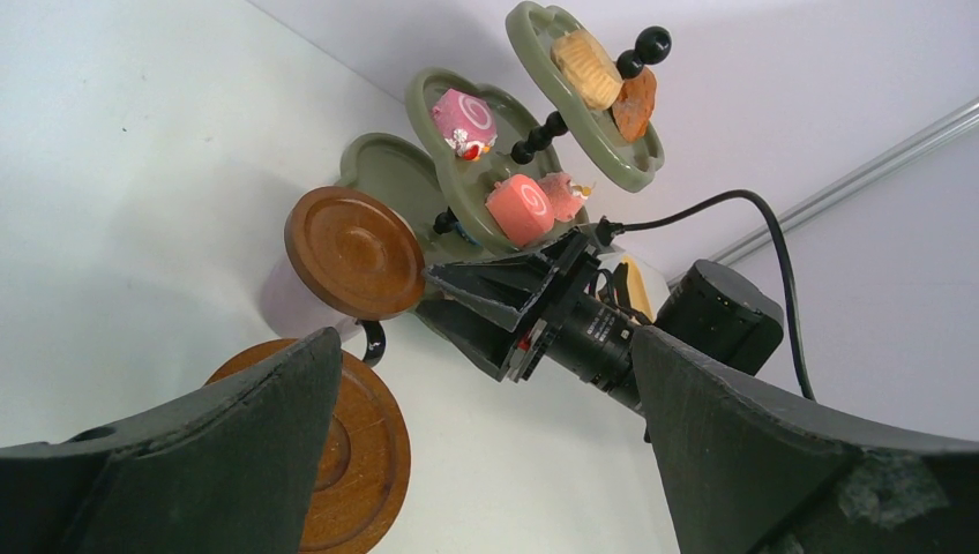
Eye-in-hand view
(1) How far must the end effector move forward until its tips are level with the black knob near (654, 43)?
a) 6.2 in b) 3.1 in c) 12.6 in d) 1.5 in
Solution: c
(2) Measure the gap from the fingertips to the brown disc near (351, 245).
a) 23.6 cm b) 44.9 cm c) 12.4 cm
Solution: a
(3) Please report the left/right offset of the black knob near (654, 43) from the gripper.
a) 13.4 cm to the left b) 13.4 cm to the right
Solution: b
